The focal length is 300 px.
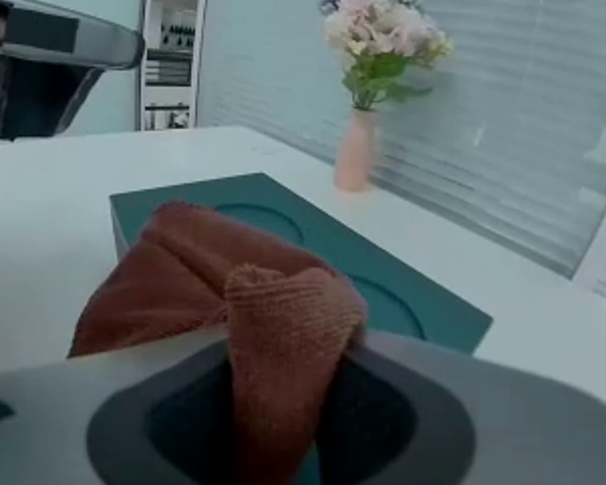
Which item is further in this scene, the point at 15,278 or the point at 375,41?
the point at 375,41

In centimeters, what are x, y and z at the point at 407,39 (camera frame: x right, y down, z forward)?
(12.2, -22.2, 28.1)

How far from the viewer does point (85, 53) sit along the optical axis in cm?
12.2

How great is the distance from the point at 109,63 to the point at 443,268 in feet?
1.22

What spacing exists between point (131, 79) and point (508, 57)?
1.92 m

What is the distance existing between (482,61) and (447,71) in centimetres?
5.5

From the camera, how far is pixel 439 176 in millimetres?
455

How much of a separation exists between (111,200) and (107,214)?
0.14 m

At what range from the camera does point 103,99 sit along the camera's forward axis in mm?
1449

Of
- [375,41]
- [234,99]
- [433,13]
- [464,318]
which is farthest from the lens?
[234,99]

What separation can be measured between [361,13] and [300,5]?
0.35 metres

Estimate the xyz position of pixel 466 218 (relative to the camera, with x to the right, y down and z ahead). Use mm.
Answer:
(253, -29, 446)

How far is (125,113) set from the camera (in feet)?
5.18

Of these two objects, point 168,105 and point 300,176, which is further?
point 168,105

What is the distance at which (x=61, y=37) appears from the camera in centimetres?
11.0

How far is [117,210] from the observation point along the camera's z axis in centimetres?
20.3

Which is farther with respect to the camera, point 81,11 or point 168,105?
point 168,105

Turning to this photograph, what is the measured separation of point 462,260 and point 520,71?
26.5cm

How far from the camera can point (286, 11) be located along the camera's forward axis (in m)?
0.56

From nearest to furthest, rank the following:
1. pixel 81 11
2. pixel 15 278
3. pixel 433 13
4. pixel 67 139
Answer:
pixel 15 278, pixel 433 13, pixel 67 139, pixel 81 11

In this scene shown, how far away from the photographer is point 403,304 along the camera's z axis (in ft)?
0.59

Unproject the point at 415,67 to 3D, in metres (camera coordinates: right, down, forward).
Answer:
(0.169, -0.247, 0.379)

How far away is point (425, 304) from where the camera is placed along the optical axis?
181 mm
